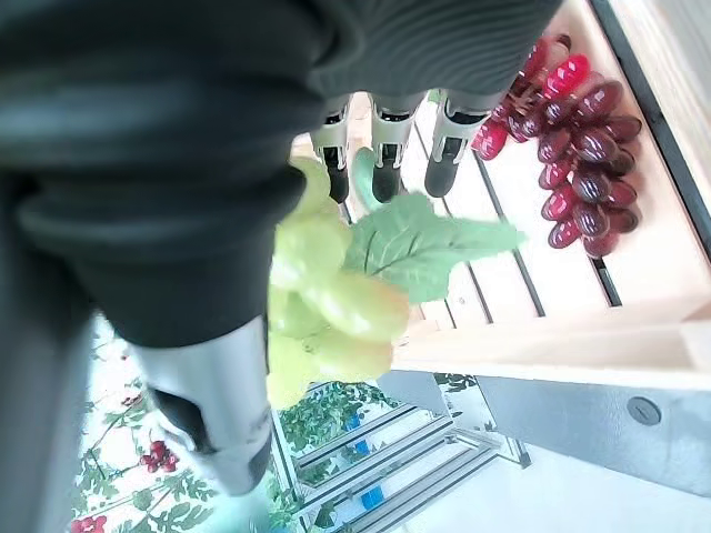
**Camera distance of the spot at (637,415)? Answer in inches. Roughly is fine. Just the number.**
11

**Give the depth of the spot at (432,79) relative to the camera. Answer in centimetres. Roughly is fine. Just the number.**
9

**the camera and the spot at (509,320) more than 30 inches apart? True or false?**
false

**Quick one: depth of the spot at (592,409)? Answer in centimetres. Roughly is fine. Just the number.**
32

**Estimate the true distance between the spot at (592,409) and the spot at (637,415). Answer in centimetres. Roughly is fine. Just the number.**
4

